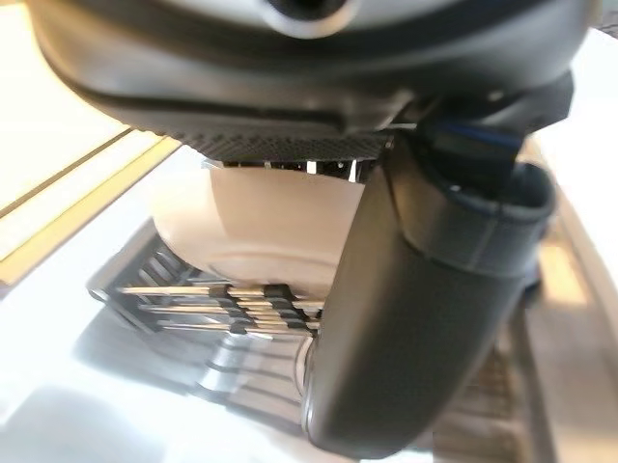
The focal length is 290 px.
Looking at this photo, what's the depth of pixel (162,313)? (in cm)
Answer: Approx. 31.8cm
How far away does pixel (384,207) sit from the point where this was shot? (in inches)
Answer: Approx. 2.4in
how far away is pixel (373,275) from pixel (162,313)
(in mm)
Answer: Approx. 318mm
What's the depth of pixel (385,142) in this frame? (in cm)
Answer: Approx. 6.4cm
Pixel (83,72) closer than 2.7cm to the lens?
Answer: No
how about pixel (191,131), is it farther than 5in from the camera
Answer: No
